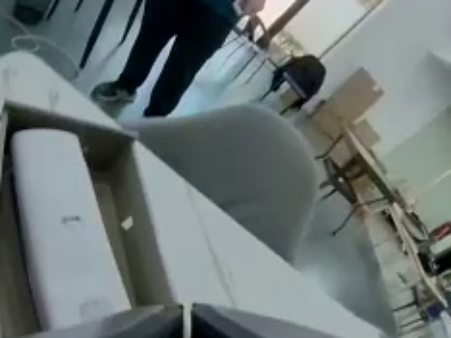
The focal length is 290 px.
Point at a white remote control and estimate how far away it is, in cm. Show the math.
Location: (60, 226)
Endpoints: (22, 235), (98, 214)
Apparent size = sqrt((98 - 22)^2 + (235 - 214)^2) = 79 px
True size: about 4.1 cm
Depth = focal length * true size / apparent size = 290 * 4.1 / 79 = 15.1 cm
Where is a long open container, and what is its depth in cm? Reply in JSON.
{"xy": [133, 211], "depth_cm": 20.7}
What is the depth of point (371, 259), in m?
3.029
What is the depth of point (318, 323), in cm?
31.2
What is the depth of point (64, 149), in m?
0.175
